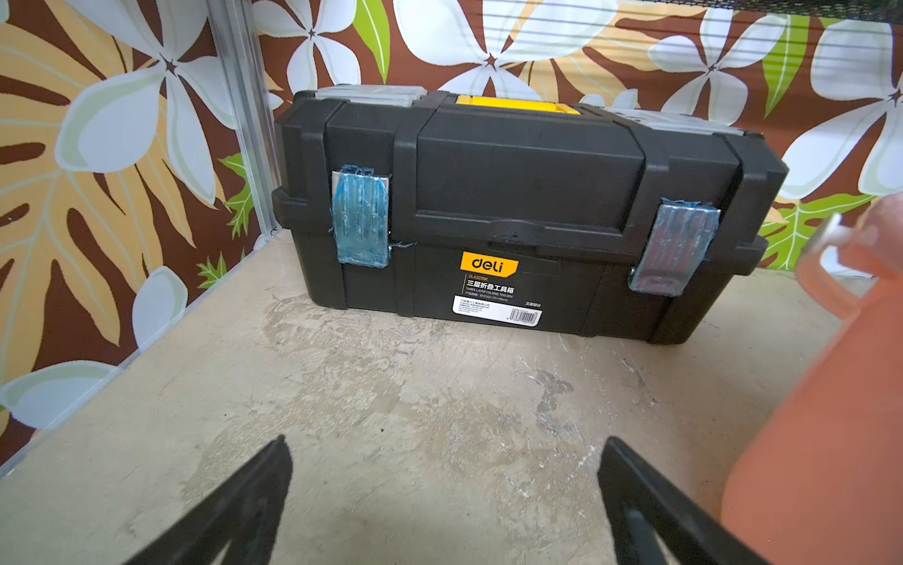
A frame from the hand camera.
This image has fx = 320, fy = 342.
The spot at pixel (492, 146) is 0.166 metres above the table.
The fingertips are 0.121 metres off the table.
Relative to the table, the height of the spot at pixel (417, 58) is 0.211 metres.
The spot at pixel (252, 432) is 0.000 metres above the table.
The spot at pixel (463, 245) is 0.091 metres above the table.
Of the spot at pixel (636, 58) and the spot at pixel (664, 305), the spot at pixel (636, 58) is higher.
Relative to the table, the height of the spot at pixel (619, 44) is 0.243 metres.
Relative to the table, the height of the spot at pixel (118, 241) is 0.059 metres.
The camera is 0.215 metres above the table.
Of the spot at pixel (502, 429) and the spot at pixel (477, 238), the spot at pixel (502, 429) is lower.
